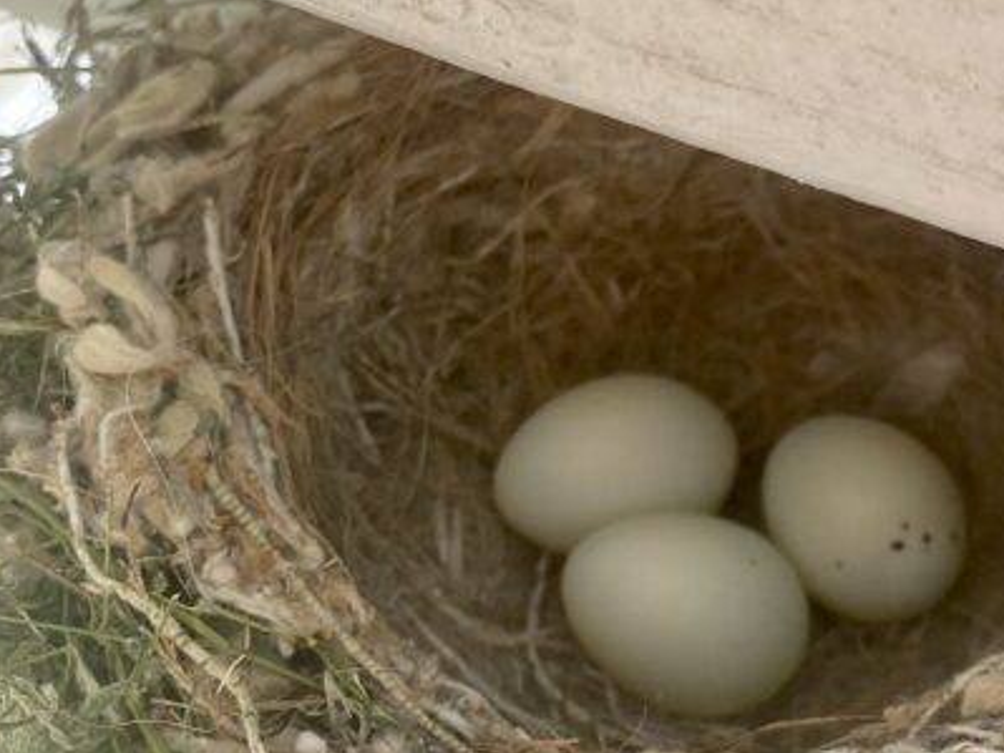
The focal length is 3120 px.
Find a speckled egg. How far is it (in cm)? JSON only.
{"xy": [864, 517], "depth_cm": 24.9}
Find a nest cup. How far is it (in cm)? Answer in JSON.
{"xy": [652, 278], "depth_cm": 26.6}
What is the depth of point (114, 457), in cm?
20.0
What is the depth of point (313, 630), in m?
0.202
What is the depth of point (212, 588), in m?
0.199
